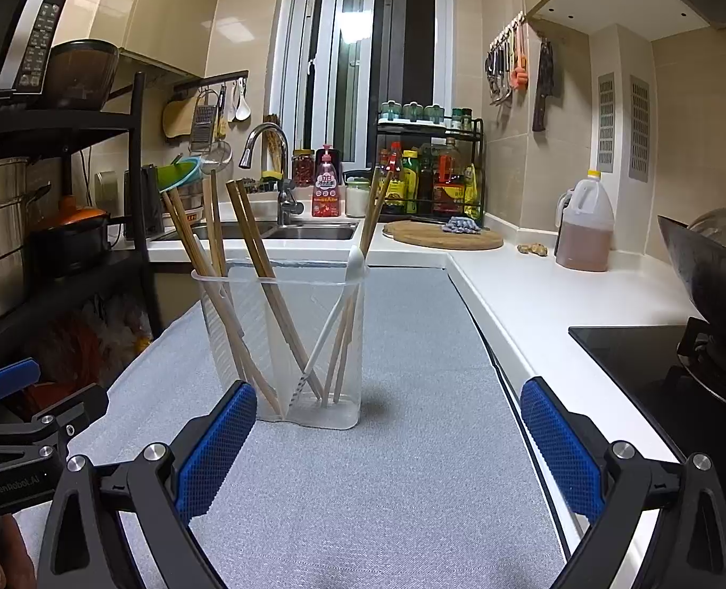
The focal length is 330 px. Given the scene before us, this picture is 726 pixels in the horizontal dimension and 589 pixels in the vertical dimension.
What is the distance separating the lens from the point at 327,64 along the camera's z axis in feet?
3.805

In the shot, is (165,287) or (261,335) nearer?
(261,335)

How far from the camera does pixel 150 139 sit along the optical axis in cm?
108.8

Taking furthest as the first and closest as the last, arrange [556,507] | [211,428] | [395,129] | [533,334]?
1. [395,129]
2. [533,334]
3. [556,507]
4. [211,428]

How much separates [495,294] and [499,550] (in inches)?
15.56

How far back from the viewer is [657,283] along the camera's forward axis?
0.571 m

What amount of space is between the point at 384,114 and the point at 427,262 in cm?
63.7

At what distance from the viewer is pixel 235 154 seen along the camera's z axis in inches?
47.62

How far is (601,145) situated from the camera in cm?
64.5

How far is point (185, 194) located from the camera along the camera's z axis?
1107 millimetres

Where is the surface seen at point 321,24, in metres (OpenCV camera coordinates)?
(-0.216, -1.207, 1.084)

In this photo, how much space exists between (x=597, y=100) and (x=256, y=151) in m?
1.230

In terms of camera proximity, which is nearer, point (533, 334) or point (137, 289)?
point (533, 334)

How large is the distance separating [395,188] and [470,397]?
885mm

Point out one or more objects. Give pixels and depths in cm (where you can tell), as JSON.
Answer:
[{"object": "white spoon", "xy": [353, 268], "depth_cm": 24.4}, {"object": "cutting board", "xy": [441, 235], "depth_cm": 83.7}, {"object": "white counter", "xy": [537, 296], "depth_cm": 48.6}, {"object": "black hob", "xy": [654, 365], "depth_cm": 26.4}, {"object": "clear plastic utensil holder", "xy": [287, 339]}, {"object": "oil jug", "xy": [585, 222], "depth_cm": 61.2}]

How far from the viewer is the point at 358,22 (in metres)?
1.066

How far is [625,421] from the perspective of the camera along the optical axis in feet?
0.667

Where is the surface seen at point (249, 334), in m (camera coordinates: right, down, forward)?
(-0.099, 0.035, 0.273)
